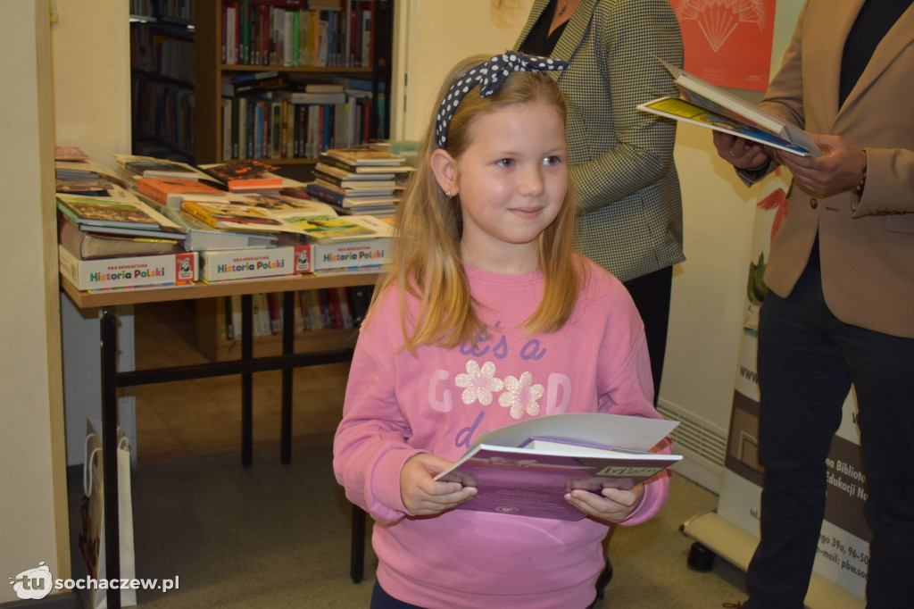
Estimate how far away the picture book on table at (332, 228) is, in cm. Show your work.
Edge pixels: (290, 224), (390, 224)
True size ≈ 25.4 cm
Size in pixels = 390 - 290 = 100 px
Focal length ≈ 890 px
Depth = focal length * true size / size in pixels = 890 * 25.4 / 100 = 226.1 cm
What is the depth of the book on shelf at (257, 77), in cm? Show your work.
Edge pixels: (230, 80), (278, 72)
True size ≈ 22.6 cm
Size in pixels = sqrt((278 - 230)^2 + (80 - 72)^2) = 49 px
Depth = focal length * true size / size in pixels = 890 * 22.6 / 49 = 410.5 cm
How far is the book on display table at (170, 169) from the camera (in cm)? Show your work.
Edge pixels: (115, 157), (213, 180)
True size ≈ 29.0 cm
Size in pixels = sqrt((213 - 115)^2 + (180 - 157)^2) = 101 px
Depth = focal length * true size / size in pixels = 890 * 29.0 / 101 = 255.5 cm
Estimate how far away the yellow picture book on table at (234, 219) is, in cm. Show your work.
Edge pixels: (182, 203), (302, 232)
True size ≈ 30.1 cm
Size in pixels = sqrt((302 - 182)^2 + (232 - 203)^2) = 123 px
Depth = focal length * true size / size in pixels = 890 * 30.1 / 123 = 217.8 cm
